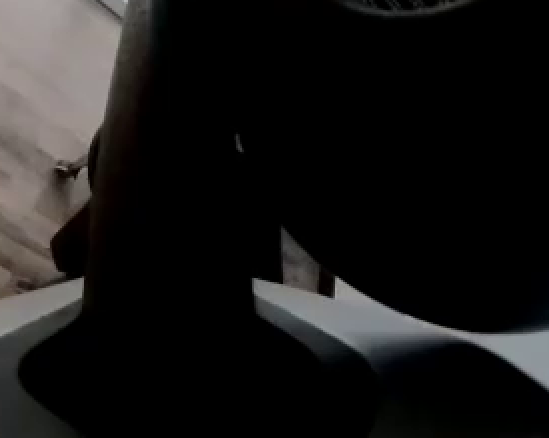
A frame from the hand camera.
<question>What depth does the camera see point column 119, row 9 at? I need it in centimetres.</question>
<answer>103.8 centimetres.</answer>
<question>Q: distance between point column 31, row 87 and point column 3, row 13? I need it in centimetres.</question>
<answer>36.7 centimetres.</answer>
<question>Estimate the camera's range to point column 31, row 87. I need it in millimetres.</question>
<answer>738 millimetres.</answer>
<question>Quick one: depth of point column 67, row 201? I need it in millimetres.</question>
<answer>826 millimetres.</answer>
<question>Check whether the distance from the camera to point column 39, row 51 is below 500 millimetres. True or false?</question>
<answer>False.</answer>
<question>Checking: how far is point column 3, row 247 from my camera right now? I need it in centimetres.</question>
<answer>65.5 centimetres.</answer>
